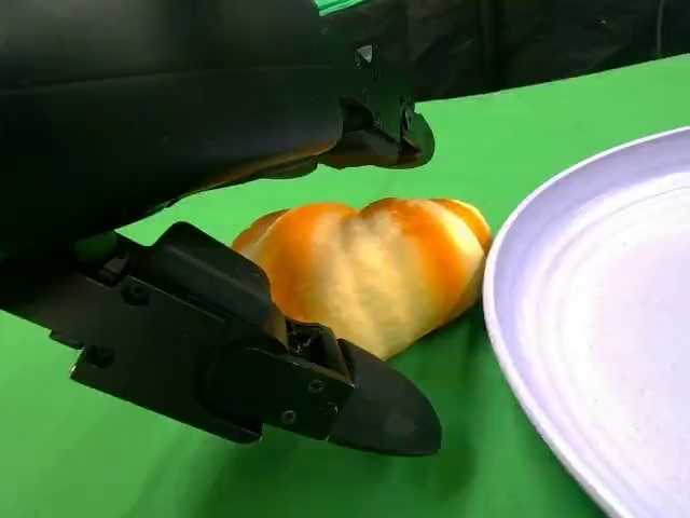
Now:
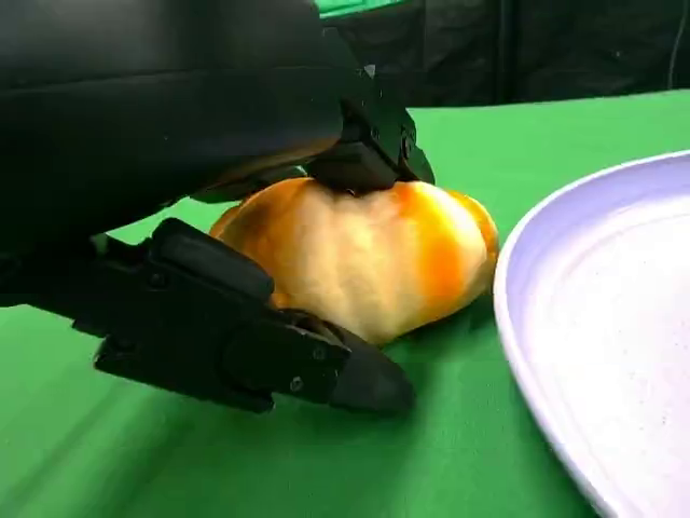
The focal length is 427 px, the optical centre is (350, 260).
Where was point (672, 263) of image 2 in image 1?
[653, 247]
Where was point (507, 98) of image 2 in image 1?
[496, 79]
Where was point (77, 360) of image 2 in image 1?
hidden
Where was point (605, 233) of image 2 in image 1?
[589, 224]
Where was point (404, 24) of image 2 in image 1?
[386, 17]
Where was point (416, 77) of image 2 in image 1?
[404, 68]
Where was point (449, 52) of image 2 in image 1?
[433, 39]
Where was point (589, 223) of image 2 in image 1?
[572, 216]
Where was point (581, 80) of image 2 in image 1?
[569, 52]
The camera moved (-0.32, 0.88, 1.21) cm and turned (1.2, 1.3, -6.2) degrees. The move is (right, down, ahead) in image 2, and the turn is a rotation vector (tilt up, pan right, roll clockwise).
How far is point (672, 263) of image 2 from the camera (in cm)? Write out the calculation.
In image 1: (653, 247)
Lens distortion: small
Without the rotation = (653, 247) rotated by (-1.2, -1.3, 6.2) degrees = (638, 288)
Parallax in x = 638 − 672 = -34 px
Pixels from centre = 638 − 350 = 288 px
Depth = (focal length × move right − pixels from centre × move ahead) ÷ parallax = (427 × (-0.32) − 288 × 1.21) ÷ (-34) = (-136.64 − 348.48) ÷ (-34) = -485.12 ÷ (-34) = 14.3 cm
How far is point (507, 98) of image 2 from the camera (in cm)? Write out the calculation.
In image 1: (496, 79)
Lens distortion: small
Without the rotation = (496, 79) rotated by (-1.2, -1.3, 6.2) degrees = (502, 107)
Parallax in y = 107 − 98 = 9 px, too small to triangulate
Depth ≈ 66.0 cm
